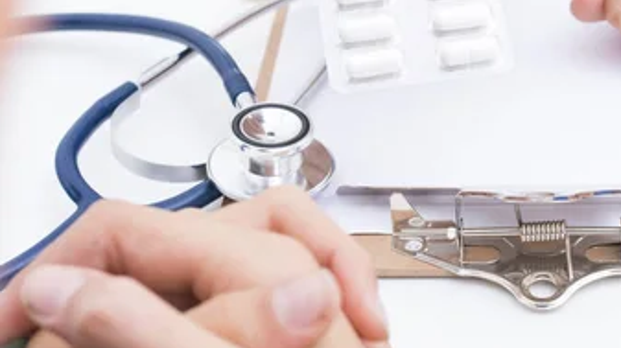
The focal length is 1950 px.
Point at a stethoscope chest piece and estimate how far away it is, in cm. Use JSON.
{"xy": [269, 153], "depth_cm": 76.5}
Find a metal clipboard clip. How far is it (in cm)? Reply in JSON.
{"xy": [540, 240], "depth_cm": 75.8}
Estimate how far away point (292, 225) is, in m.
0.669
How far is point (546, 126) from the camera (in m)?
0.830
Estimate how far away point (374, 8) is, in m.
0.796
